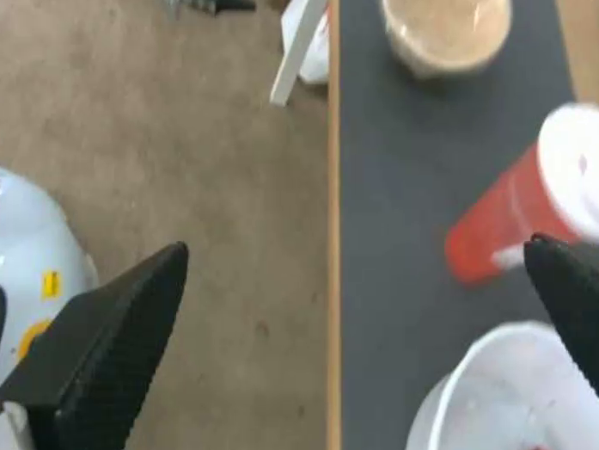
what depth is the beige bowl located at (445,0) at
Tell me briefly. -> Roughly 21.9 in.
what depth is the white lid located at (593,170) at
Tell me briefly. -> Roughly 12.2 in.
what depth is point (3,255) at
Tell me briefly. -> Roughly 33.5 in.
what depth is point (89,424) at
Tell me briefly. -> Roughly 3.1 in.
what depth is point (100,123) at
Tell me briefly. -> Roughly 49.2 in.
